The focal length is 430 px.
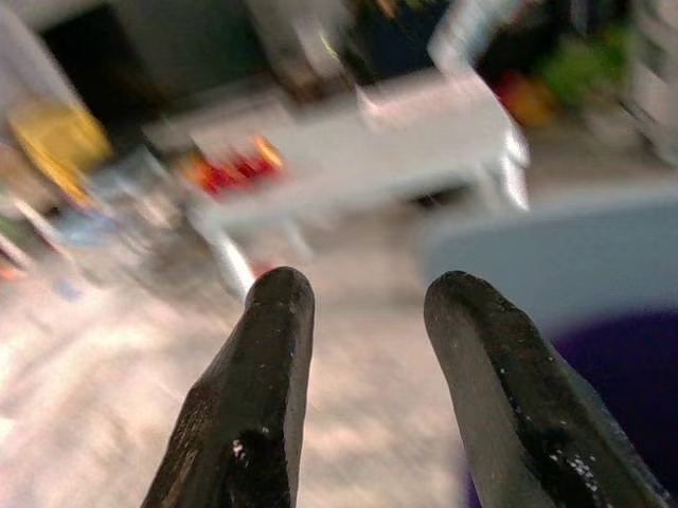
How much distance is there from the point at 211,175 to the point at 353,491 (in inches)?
29.30

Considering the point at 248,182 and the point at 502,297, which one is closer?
the point at 502,297

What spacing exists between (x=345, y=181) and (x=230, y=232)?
11.99 inches

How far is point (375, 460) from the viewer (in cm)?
86.9

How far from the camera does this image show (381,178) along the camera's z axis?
855mm

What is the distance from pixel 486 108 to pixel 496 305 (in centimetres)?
89.4

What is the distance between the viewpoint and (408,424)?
0.900 meters

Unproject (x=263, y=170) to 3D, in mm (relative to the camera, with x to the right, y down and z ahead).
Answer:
(-169, -183, 954)

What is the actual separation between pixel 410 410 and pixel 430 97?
27.31 inches

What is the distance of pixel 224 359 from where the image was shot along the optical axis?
6.8cm

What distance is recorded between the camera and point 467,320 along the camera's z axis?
0.079 m

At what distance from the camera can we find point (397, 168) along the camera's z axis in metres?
0.864

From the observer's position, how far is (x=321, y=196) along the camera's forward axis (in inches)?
35.25

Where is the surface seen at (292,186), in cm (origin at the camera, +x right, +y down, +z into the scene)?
(-9.6, -13.8, 88.7)

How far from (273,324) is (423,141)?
0.832 meters

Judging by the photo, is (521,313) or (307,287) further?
(307,287)

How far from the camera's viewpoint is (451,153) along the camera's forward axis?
0.851m

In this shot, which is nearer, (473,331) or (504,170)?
(473,331)

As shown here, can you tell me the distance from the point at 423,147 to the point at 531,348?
2.693 feet

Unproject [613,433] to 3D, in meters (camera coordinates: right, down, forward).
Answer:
(0.038, 0.025, 0.059)

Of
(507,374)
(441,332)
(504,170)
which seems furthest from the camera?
(504,170)

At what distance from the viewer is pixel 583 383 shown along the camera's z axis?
6.4 cm

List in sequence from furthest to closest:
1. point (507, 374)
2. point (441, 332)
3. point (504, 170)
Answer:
1. point (504, 170)
2. point (441, 332)
3. point (507, 374)
